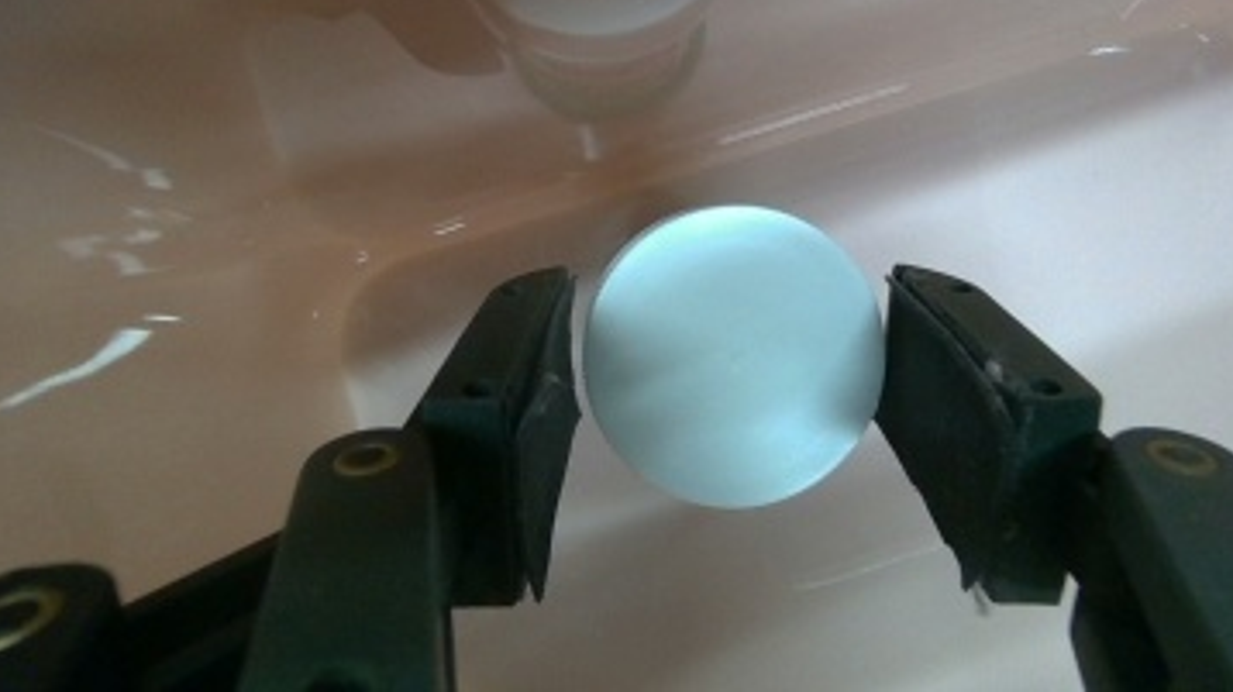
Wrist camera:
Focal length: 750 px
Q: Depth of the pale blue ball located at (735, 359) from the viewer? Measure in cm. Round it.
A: Its depth is about 8 cm.
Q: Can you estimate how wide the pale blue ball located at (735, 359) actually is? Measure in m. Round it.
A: 0.03 m or so.
